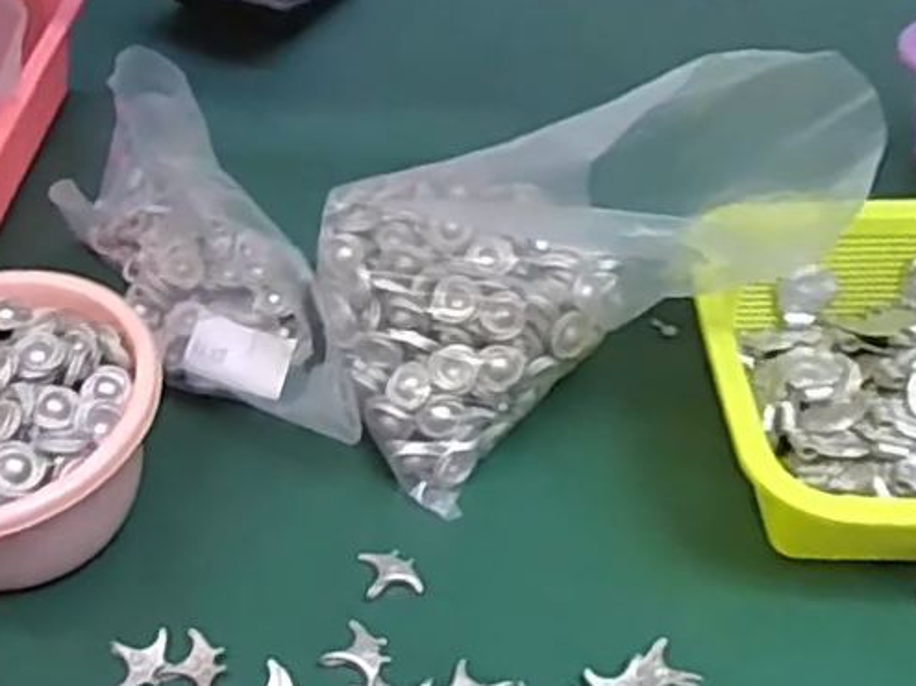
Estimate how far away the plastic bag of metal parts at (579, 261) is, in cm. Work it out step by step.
Endpoints: (364, 429), (867, 76)
Actual size ≈ 29.5 cm
Apparent size = sqrt((867 - 364)^2 + (429 - 76)^2) = 615 px
Focal length ≈ 1040 px
Distance = focal length * actual size / apparent size = 1040 * 29.5 / 615 = 49.9 cm
